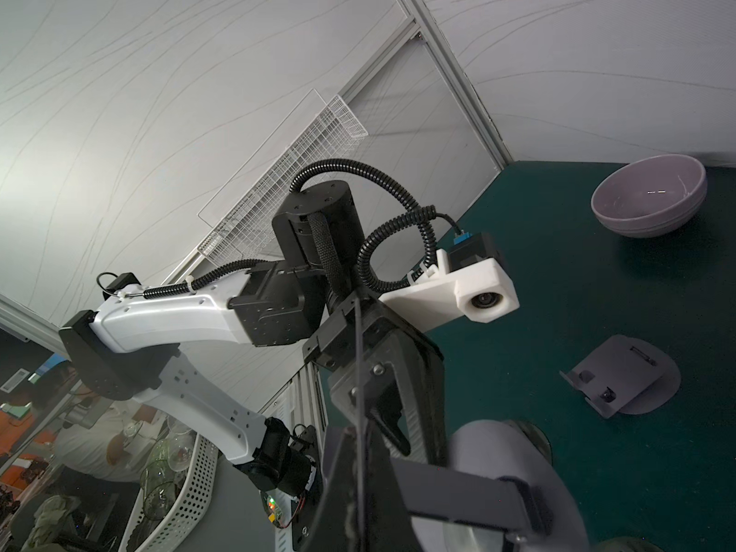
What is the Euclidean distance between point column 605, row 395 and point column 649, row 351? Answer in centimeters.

Approximately 7.1 cm.

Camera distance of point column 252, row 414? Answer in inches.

Close to 20.3 in.

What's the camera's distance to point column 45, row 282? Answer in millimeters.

I'd estimate 624 mm.

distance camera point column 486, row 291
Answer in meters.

I'd estimate 0.185 m.

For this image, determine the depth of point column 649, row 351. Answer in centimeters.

36.6 cm from the camera.

